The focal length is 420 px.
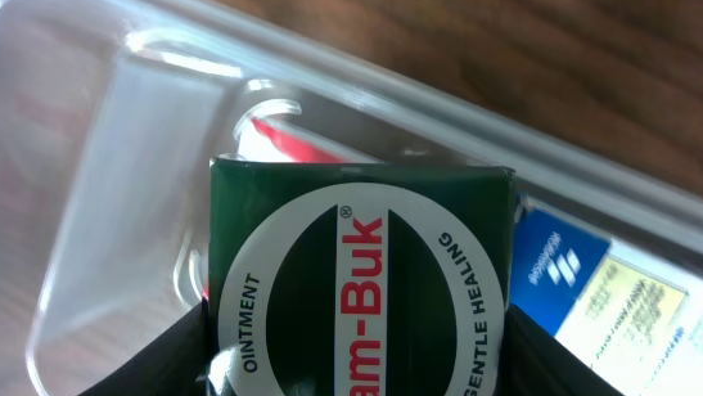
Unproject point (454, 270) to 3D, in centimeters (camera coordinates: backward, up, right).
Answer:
(-7.7, -1.3, 1.9)

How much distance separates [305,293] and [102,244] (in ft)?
0.53

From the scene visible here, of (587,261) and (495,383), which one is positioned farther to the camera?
(587,261)

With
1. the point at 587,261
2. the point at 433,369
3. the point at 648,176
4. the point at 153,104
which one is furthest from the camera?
the point at 153,104

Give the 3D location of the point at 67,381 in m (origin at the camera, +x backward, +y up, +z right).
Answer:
(-0.212, -0.091, -0.142)

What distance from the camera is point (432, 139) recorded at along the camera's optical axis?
6.40 inches

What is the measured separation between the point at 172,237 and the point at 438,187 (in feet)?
0.49

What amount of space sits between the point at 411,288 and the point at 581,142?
11.3 centimetres

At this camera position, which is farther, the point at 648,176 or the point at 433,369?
the point at 648,176

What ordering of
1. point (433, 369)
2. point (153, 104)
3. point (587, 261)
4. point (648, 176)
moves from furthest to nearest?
point (153, 104), point (648, 176), point (587, 261), point (433, 369)

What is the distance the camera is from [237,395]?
0.259 feet

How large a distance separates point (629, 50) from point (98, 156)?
0.22 m

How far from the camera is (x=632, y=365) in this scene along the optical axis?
132 millimetres

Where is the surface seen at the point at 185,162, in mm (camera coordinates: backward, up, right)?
(-183, 16, -72)

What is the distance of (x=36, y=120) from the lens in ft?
0.64

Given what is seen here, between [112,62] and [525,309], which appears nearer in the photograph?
[525,309]

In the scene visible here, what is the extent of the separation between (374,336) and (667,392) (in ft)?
0.38

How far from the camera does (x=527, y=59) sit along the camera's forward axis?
0.15m

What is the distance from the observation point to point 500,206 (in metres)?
0.08

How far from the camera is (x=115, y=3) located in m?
0.18

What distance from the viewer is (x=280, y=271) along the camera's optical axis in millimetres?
78

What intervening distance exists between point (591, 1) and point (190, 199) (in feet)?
0.58

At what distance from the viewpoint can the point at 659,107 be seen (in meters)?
0.15
